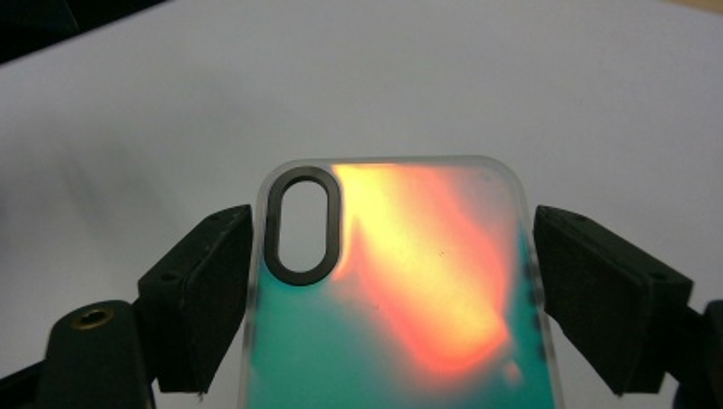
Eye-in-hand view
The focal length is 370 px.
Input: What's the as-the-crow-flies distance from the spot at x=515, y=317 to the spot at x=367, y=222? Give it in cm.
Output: 4.3 cm.
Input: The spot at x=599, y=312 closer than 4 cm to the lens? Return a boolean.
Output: False
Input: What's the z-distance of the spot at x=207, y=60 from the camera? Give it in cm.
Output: 29.6 cm.
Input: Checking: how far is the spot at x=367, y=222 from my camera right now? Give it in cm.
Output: 9.8 cm.
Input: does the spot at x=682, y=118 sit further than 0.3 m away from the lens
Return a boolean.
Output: False
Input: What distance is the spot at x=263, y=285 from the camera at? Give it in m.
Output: 0.093 m.
